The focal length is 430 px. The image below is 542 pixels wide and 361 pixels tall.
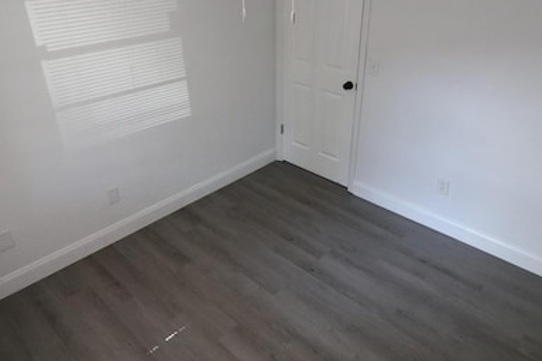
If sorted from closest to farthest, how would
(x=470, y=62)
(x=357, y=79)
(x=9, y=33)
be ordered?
(x=9, y=33)
(x=470, y=62)
(x=357, y=79)

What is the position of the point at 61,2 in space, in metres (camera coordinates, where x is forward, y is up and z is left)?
(2.38, 1.03, 1.21)

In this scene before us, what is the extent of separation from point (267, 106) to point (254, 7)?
2.99 ft

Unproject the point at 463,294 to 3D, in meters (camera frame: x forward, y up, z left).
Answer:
(2.83, -0.71, -1.22)

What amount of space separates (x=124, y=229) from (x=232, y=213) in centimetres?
85

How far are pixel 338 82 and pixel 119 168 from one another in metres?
1.86

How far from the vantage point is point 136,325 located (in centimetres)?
260

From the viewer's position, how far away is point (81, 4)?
2.46m

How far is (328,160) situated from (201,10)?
1705 millimetres

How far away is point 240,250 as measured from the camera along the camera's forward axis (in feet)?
10.5

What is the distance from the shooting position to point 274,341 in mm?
2511

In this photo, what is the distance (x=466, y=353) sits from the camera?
2453 mm

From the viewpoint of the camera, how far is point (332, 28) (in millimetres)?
3371

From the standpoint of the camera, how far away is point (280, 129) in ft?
13.8

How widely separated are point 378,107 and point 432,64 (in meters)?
0.55

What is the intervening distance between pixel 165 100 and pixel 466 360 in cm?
250

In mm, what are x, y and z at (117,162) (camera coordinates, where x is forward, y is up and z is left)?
(3062, 132, 1098)

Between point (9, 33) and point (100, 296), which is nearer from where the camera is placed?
point (9, 33)

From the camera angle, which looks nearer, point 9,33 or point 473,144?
point 9,33

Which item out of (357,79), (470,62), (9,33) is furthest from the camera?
(357,79)

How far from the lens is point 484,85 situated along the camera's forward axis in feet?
9.01

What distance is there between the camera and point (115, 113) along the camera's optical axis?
2.89m

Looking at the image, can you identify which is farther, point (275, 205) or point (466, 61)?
point (275, 205)
